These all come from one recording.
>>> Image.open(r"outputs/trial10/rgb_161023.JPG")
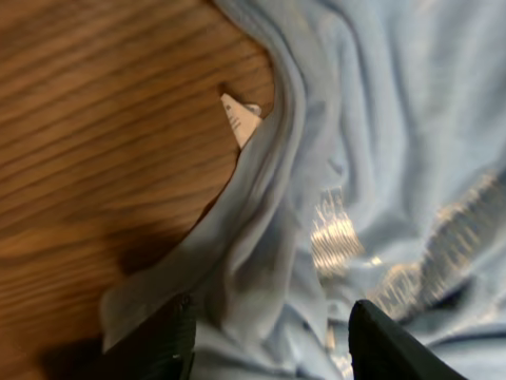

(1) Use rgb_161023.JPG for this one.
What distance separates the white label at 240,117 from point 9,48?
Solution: 100 millimeters
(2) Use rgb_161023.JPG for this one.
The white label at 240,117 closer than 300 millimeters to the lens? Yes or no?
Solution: yes
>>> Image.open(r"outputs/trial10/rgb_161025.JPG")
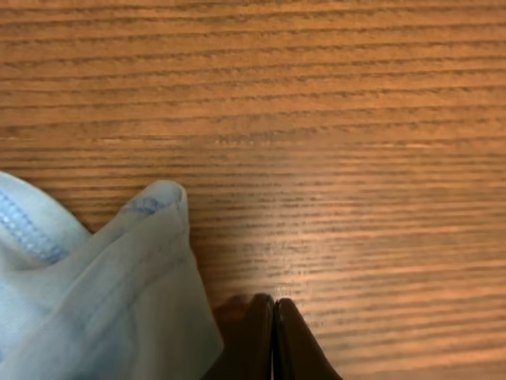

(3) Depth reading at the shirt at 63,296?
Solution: 104 millimeters
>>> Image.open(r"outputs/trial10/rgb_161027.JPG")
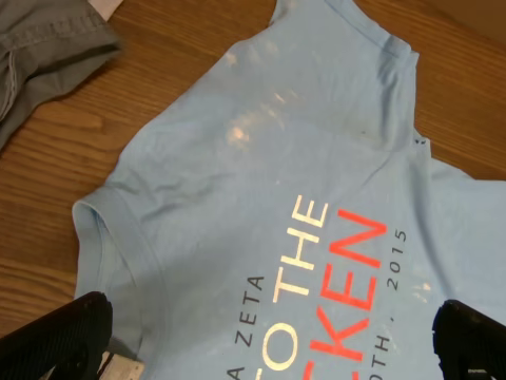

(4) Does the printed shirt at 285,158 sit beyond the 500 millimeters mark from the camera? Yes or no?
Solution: no
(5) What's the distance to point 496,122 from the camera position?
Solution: 393 millimeters
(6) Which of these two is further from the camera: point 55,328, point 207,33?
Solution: point 207,33
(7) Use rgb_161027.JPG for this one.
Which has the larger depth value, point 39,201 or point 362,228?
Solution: point 362,228
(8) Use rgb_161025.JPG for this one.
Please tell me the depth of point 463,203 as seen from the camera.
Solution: 124 millimeters
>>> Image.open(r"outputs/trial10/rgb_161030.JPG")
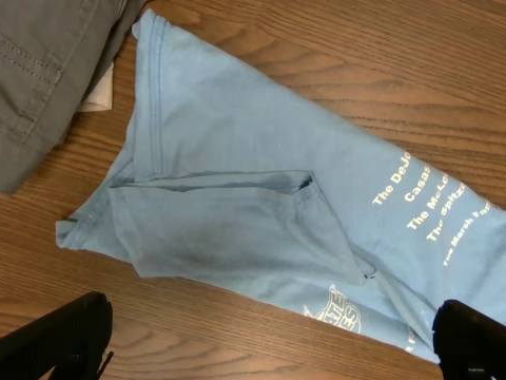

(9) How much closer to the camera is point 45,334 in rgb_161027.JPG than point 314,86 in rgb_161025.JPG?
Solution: 58 millimeters
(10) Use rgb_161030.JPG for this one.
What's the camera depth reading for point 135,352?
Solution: 323 millimeters
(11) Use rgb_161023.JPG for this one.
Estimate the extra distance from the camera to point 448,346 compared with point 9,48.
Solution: 88 millimeters
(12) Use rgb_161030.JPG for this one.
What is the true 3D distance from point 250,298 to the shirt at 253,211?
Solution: 84 millimeters
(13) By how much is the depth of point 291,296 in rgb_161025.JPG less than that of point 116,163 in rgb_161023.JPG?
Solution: 58 millimeters
